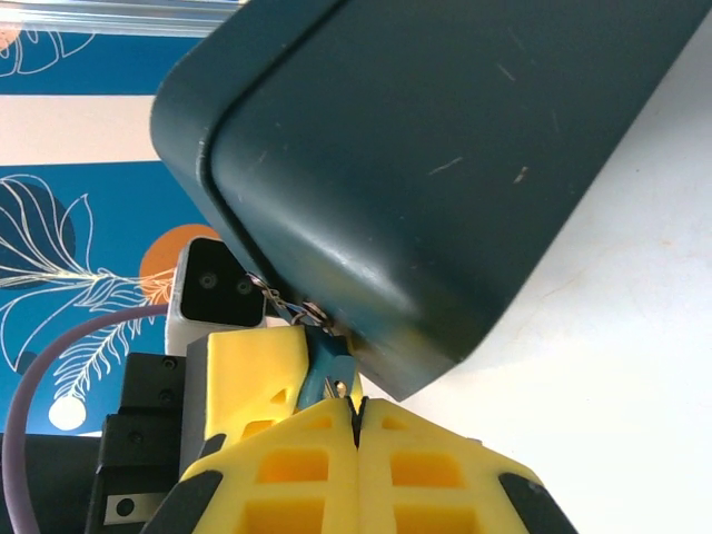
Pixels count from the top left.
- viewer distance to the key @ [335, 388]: 13 cm
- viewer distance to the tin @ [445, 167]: 8 cm
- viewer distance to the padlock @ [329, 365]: 13 cm
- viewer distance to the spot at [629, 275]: 19 cm
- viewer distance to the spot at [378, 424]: 8 cm
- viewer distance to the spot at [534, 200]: 7 cm
